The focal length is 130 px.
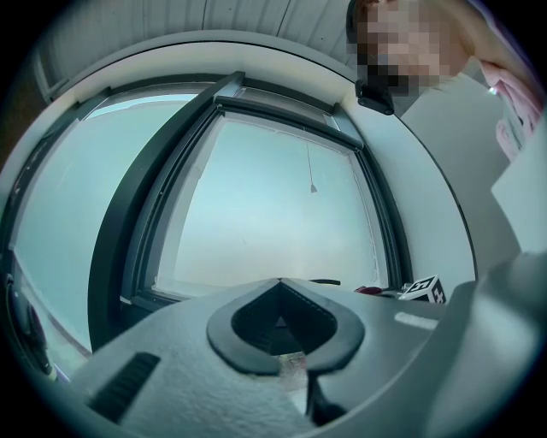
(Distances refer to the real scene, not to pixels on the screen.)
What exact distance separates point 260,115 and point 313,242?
1.934 feet

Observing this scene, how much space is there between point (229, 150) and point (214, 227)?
320 millimetres

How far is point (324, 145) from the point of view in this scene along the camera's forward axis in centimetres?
64.7

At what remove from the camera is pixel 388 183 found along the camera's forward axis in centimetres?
51.9

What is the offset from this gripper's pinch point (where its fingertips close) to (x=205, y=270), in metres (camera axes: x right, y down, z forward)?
(-0.189, 0.082, 0.183)

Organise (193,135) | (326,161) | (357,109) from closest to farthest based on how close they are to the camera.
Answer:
1. (193,135)
2. (326,161)
3. (357,109)

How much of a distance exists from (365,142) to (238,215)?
845mm

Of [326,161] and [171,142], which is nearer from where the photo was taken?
[171,142]

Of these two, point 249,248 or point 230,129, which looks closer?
point 249,248

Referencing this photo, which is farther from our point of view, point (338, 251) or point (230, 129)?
point (230, 129)

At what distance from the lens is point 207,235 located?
327 mm

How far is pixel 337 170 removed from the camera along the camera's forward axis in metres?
0.602

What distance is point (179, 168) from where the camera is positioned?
0.318m

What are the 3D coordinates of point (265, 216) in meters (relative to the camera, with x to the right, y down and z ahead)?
(-0.034, -0.003, 0.396)

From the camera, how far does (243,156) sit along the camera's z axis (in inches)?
18.40

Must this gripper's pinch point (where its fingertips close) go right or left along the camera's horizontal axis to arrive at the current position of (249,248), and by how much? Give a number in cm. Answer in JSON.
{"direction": "left", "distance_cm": 8.1}

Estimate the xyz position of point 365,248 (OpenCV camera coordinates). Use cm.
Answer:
(36.8, 12.8, 46.8)

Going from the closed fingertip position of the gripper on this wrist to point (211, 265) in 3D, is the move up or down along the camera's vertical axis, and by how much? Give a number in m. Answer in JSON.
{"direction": "down", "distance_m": 0.070}

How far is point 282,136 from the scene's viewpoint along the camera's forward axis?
0.586 meters

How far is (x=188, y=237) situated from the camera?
31.0cm

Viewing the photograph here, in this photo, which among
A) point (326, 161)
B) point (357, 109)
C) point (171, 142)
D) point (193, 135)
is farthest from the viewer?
point (357, 109)

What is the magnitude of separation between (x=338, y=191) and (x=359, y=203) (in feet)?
0.442

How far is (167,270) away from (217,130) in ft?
1.878

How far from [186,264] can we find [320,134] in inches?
30.05

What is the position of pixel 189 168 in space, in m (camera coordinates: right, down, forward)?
(-0.289, -0.162, 0.367)

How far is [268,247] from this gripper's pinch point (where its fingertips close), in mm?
256

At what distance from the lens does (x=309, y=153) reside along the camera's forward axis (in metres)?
0.590
